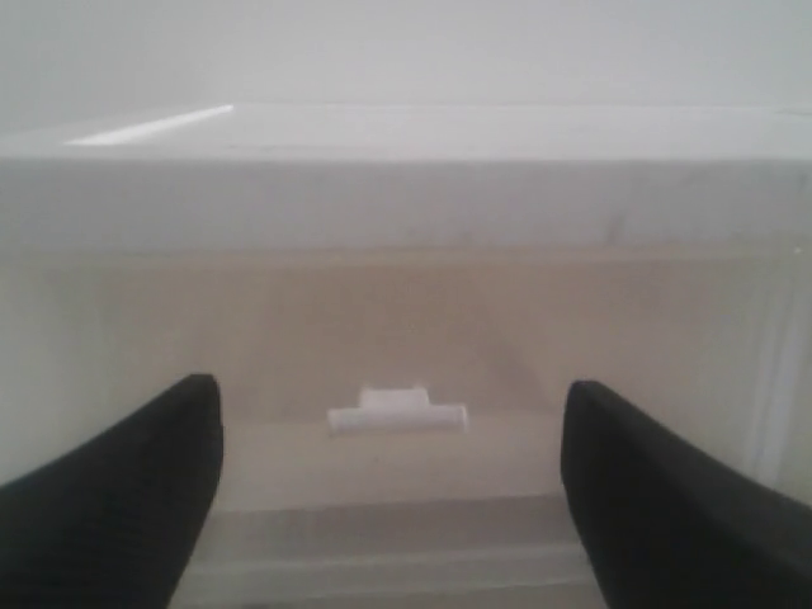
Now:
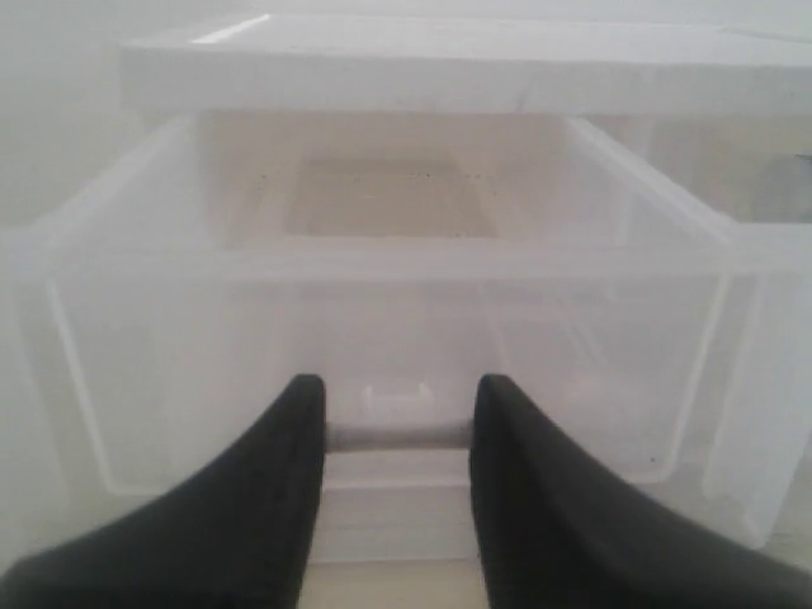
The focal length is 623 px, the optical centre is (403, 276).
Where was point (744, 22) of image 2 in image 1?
[802, 101]
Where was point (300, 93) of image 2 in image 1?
[241, 224]
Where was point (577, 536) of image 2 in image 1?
on the gripper
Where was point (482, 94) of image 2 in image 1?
[551, 215]
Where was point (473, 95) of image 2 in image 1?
[536, 218]
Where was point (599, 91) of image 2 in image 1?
[741, 205]
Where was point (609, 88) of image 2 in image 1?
[757, 199]
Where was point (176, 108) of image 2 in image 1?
[23, 257]
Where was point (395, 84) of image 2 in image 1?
[404, 204]
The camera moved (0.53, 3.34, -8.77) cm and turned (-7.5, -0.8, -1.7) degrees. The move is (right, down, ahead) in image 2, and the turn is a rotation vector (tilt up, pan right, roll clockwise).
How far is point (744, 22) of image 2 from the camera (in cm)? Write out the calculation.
Same point in image 1: (802, 101)
Lens distortion: small
Without the rotation = (802, 101) rotated by (7.5, 0.8, 1.7) degrees = (840, 20)
Shift in x = 840 − 744 = 96 px
Pixels from centre = 840 − 403 = 437 px
Depth = (focal length × move right − pixels from centre × move ahead) / shift = (623 × 0.53 − 437 × (-8.77)) / 96 = (330.19 − (-3832.49)) / 96 = 4162.68 / 96 = 43.4 cm
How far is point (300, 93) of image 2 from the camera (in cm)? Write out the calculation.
Same point in image 1: (241, 224)
Lens distortion: small
Without the rotation = (241, 224) rotated by (7.5, 0.8, 1.7) degrees = (250, 136)
Shift in x = 250 − 300 = -50 px
Pixels from centre = 250 − 403 = -153 px
Depth = (focal length × move right − pixels from centre × move ahead) / shift = (623 × 0.53 − (-153) × (-8.77)) / (-50) = (330.19 − 1341.81) / (-50) = -1011.62 / (-50) = 20.2 cm
